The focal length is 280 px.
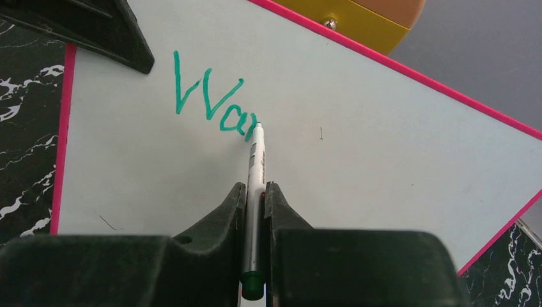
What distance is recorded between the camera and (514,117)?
0.505 metres

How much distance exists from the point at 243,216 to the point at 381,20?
38.1 centimetres

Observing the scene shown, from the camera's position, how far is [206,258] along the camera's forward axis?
0.143 ft

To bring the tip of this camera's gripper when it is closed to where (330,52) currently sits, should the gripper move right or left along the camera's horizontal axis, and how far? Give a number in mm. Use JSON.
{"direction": "right", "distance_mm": 49}

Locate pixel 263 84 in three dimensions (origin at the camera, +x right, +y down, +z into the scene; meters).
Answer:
(-0.005, -0.051, 0.198)

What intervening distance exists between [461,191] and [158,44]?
0.287 m

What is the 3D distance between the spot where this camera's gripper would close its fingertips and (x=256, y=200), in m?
0.026

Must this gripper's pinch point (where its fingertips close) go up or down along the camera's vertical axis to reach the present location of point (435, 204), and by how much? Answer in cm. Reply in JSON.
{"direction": "down", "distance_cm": 2.8}

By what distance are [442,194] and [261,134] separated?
7.33 inches

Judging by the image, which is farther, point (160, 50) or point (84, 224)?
point (84, 224)

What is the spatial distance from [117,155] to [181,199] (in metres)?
0.060

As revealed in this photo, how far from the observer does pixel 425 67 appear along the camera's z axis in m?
0.552

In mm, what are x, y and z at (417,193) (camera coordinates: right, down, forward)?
(135, 34, 256)

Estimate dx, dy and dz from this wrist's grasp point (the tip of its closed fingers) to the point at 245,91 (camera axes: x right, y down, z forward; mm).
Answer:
(-11, -64, 50)

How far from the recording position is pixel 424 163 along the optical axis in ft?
0.795

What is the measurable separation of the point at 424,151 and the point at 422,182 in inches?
1.25

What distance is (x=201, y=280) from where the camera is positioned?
0.146 ft

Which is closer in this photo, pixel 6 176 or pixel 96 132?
pixel 96 132

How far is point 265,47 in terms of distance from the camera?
18.7cm

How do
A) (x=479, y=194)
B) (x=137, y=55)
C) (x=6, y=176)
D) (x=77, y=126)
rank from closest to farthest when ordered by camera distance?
(x=137, y=55)
(x=77, y=126)
(x=479, y=194)
(x=6, y=176)

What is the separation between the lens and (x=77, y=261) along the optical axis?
31 mm

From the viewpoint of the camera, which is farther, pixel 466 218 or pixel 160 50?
pixel 466 218

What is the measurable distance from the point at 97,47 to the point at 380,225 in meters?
0.271

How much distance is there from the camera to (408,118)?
0.726 ft

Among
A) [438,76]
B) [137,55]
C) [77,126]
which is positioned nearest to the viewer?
[137,55]

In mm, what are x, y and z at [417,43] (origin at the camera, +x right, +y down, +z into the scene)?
(285, -220, 537)

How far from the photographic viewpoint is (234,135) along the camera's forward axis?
21.4cm
